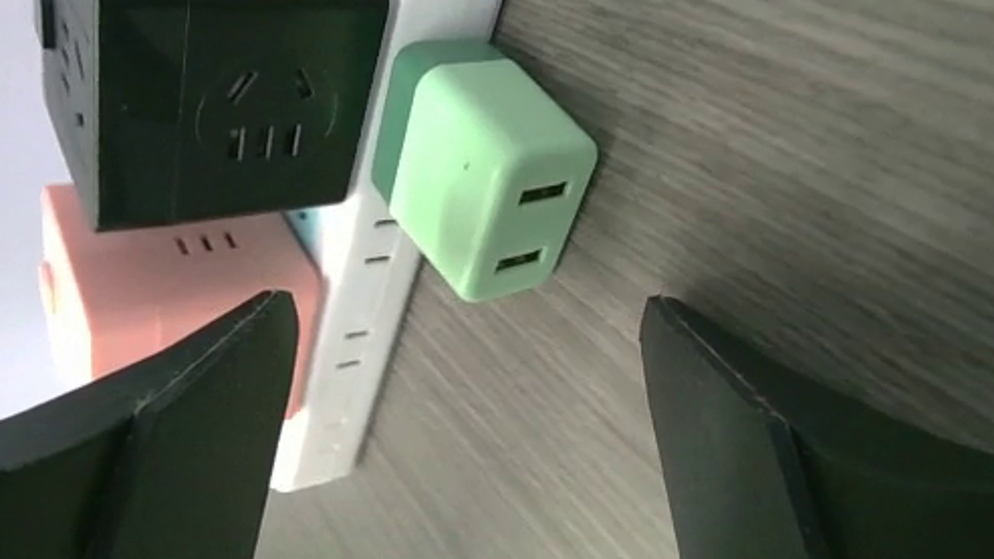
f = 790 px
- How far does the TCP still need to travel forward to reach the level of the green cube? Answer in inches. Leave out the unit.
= 0.9
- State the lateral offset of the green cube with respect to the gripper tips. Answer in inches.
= 0.1 right
